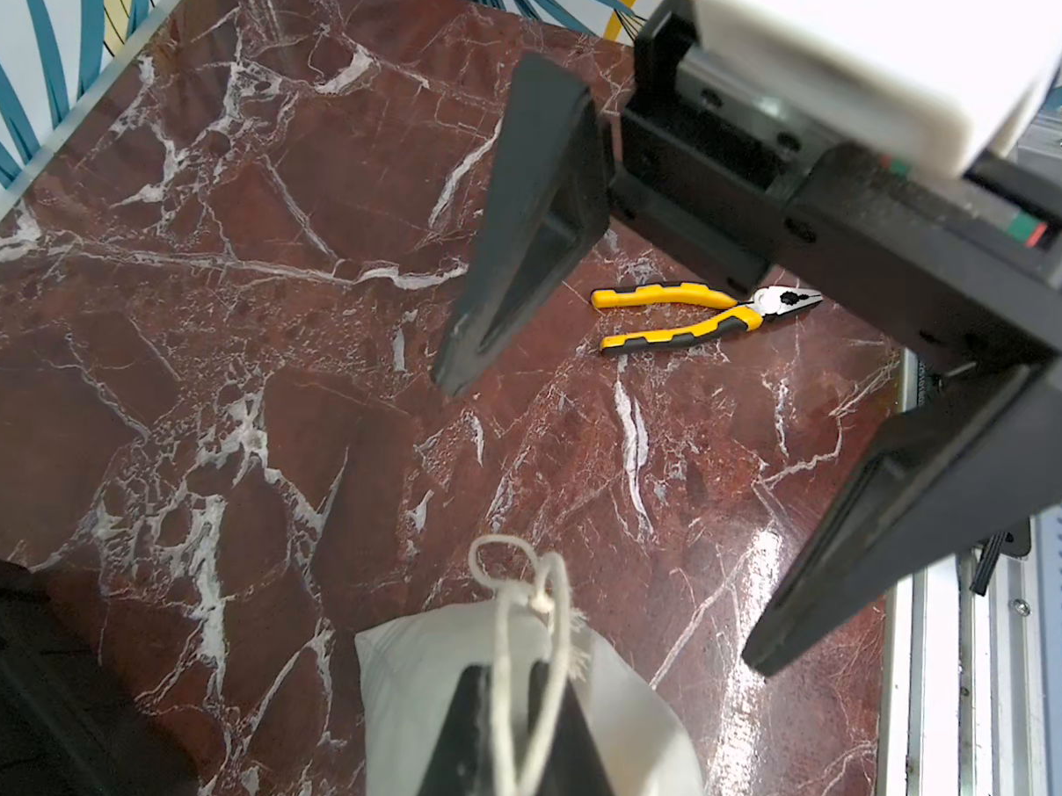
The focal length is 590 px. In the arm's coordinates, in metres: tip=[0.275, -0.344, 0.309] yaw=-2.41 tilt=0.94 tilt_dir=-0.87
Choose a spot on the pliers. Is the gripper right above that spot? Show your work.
Pliers: pixel (672, 295)
Going straight down, the gripper lands at: (490, 676)
Error right in the picture ≈ 0.136 m
Error up in the picture ≈ 0.244 m
Picture right, in the arm's axes = (cos(yaw), sin(yaw)) = (cos(-2.41), sin(-2.41)) = (-0.744, -0.668)
Picture up, in the arm's axes = (-sin(yaw), cos(yaw)) = (0.668, -0.744)
Move = error right × picture right + error up × picture up = 0.136 × (-0.744, -0.668) + 0.244 × (0.668, -0.744) = (0.062, -0.272) m
New position = tip + move = (0.275, -0.344) + (0.062, -0.272) = (0.337, -0.616) m
Distance to move = √(0.062² + (-0.272)²) = 0.279 m
Lined up (within 0.02 m)? 0.279 ≥ 0.02, so no
